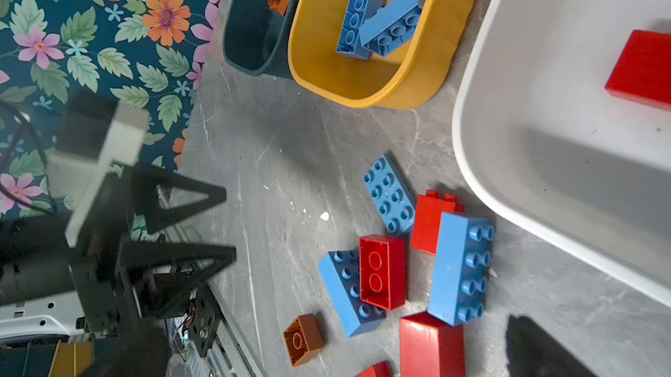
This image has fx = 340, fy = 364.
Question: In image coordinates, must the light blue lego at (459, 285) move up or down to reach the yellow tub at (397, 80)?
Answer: Up.

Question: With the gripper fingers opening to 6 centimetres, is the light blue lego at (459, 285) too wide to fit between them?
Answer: Nope.

